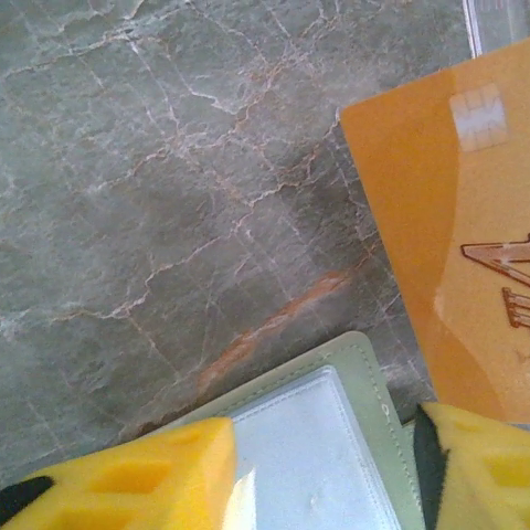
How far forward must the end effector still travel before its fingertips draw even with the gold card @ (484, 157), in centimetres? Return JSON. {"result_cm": 1.3}
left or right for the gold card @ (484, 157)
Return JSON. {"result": "right"}
